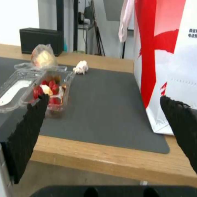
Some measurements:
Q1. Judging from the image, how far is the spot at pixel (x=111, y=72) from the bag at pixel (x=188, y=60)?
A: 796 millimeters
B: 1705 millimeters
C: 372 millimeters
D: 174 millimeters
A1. C

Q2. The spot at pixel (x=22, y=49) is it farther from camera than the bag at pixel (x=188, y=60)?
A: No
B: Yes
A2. B

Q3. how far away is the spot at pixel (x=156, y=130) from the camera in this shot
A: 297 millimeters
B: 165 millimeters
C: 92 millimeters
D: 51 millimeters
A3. A

